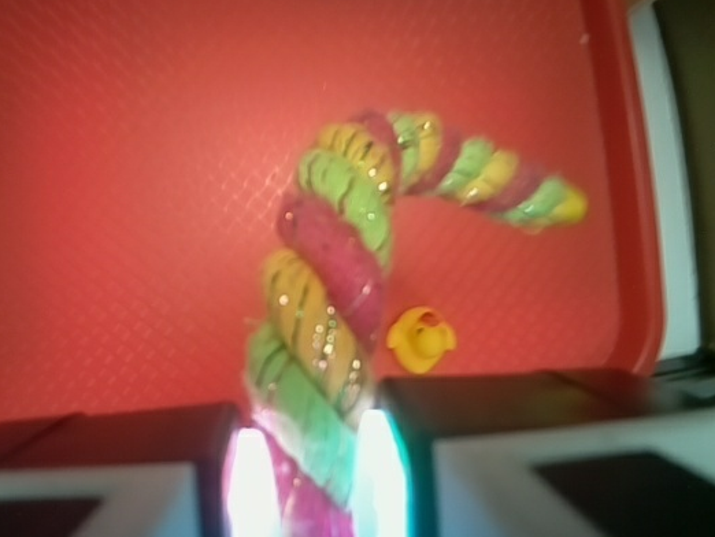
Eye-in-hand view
> Tell me the distance from the viewpoint to the red tray at (x=63, y=191). Don't use digits.
Eight inches
> Estimate how far from the lens pixel (x=245, y=97) is. Don't use digits.
Nine inches
> what is distance between pixel (x=222, y=123) and the red tray at (x=63, y=191)
Don't use digits.
Three inches
> distance pixel (x=245, y=97) and pixel (x=322, y=41)
Don't use digits.
Two inches
